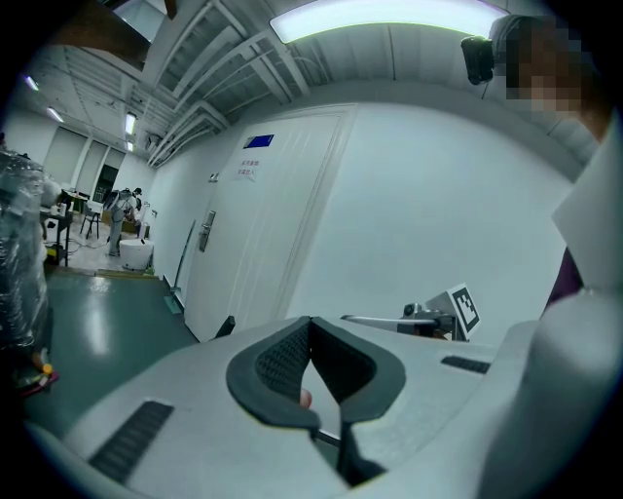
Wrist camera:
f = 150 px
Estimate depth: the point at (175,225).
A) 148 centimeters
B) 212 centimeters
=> A
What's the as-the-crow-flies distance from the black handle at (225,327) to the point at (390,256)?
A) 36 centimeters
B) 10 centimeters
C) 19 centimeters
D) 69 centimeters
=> D
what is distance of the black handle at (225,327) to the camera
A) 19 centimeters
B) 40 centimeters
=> B
